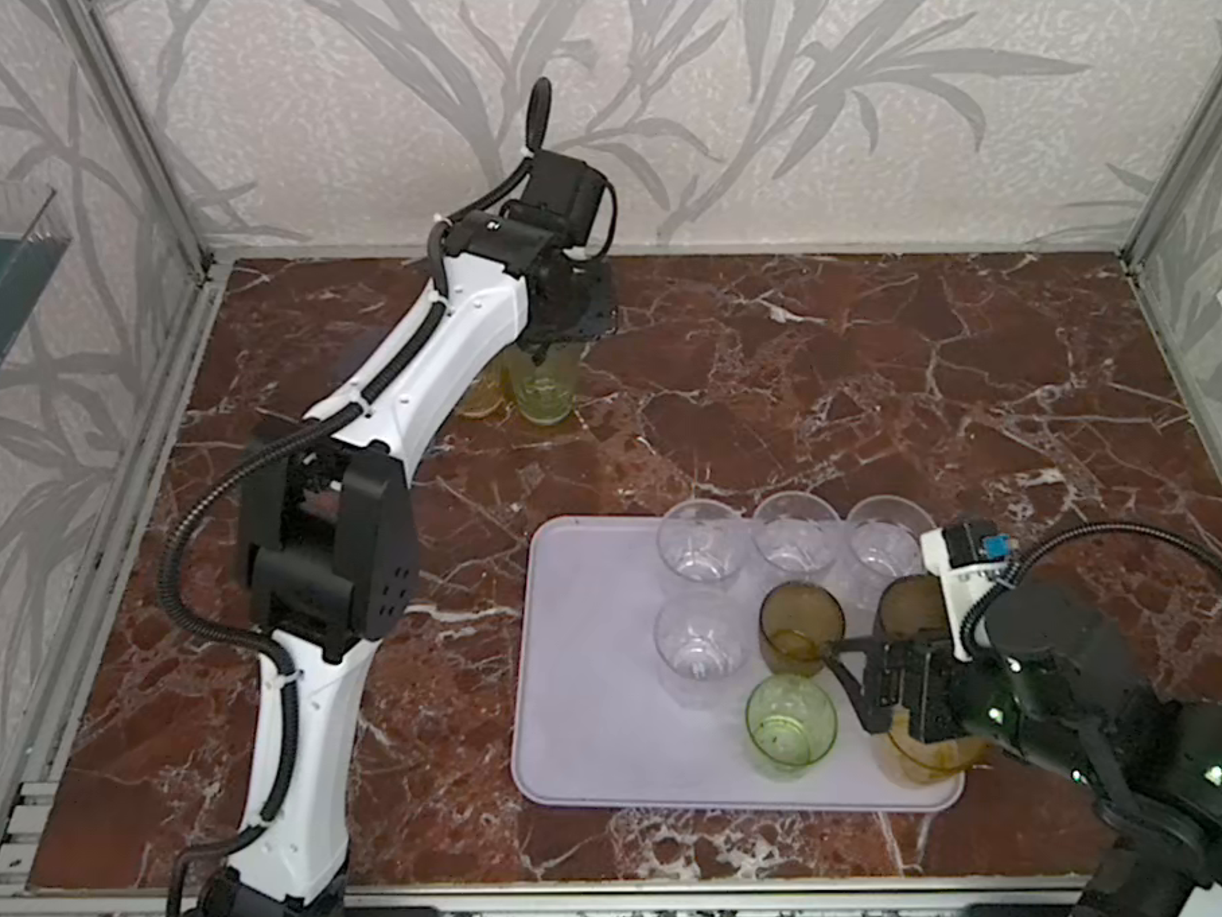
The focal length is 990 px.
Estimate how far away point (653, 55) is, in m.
1.074
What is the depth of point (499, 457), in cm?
105.8
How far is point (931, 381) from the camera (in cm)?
111.9
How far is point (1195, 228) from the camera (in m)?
1.182
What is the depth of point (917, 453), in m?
1.057
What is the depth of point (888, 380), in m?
1.123
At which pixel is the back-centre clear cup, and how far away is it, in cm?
(797, 535), 93.7 cm
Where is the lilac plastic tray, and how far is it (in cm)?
(633, 679), 89.3 cm
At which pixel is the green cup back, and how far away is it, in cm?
(792, 718), 86.2 cm
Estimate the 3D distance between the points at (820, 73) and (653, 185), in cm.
24.1
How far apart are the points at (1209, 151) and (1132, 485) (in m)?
0.400
